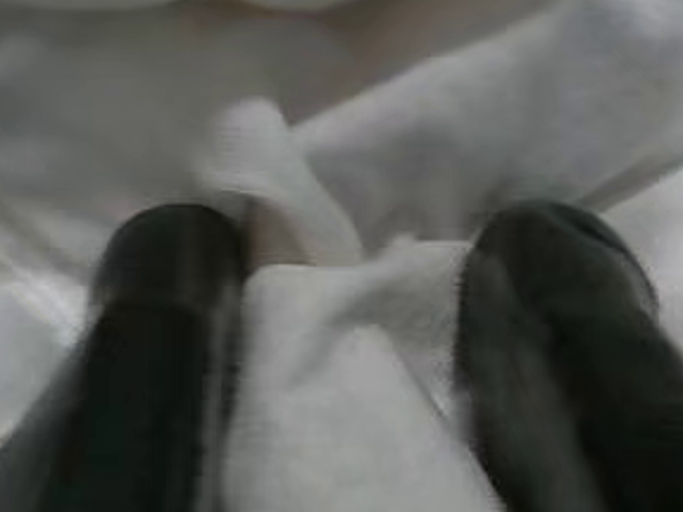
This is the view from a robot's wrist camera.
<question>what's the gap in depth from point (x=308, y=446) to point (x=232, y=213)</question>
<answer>0.8 inches.</answer>
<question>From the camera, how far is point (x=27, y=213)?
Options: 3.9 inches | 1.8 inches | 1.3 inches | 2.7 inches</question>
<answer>3.9 inches</answer>
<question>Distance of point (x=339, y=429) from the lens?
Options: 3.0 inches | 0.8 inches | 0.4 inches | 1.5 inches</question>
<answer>3.0 inches</answer>
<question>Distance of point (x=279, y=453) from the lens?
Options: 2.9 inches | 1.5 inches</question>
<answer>2.9 inches</answer>
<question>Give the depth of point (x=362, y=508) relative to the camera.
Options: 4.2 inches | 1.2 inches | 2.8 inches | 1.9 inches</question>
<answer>2.8 inches</answer>
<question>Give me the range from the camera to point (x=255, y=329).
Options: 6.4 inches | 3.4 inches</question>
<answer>3.4 inches</answer>
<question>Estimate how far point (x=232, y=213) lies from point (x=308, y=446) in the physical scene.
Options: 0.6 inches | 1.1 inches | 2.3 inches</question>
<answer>1.1 inches</answer>
